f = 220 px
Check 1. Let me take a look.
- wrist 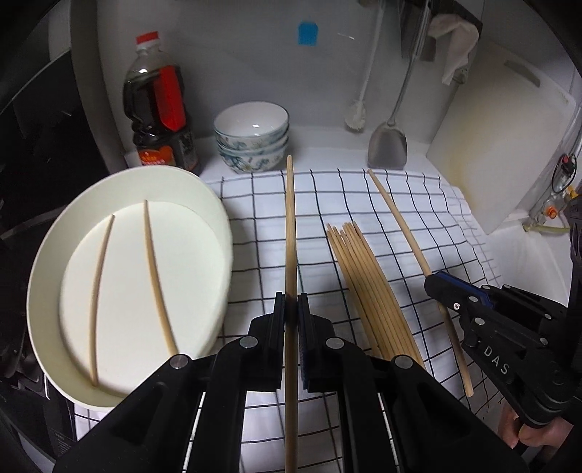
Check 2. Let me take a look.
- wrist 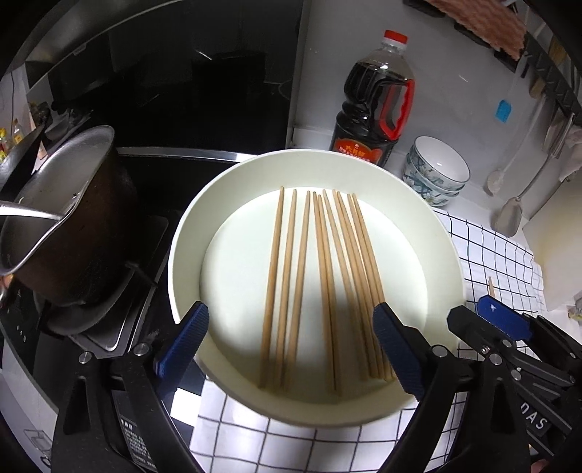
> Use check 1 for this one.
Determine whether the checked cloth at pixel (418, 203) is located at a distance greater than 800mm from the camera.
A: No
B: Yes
A
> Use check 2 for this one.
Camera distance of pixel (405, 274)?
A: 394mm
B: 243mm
B
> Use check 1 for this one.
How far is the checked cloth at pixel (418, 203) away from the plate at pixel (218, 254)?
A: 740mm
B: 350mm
B
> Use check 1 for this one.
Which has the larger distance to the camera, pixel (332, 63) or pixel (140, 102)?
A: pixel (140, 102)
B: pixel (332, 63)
B
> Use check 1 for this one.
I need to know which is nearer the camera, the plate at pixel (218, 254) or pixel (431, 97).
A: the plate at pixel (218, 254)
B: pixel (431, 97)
A
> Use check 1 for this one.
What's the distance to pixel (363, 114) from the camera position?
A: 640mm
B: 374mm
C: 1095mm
B
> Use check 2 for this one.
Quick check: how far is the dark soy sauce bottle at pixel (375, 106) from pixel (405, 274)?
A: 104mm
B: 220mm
B
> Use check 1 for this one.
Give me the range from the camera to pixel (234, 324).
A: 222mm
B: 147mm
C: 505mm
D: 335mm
A
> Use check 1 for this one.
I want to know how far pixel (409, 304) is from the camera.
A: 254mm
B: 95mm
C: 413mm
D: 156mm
A
